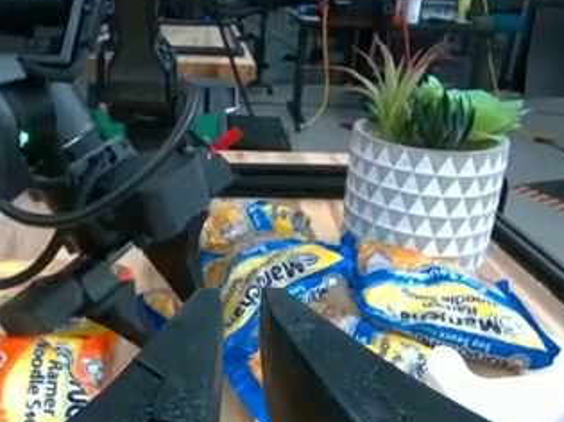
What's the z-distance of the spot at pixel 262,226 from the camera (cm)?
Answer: 52.4
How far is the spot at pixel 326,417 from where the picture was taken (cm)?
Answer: 6.9
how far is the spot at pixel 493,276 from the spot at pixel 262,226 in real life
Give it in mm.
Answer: 217
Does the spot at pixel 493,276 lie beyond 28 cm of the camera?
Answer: yes
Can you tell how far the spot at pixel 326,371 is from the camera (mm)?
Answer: 74
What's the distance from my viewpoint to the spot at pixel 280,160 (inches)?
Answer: 31.7
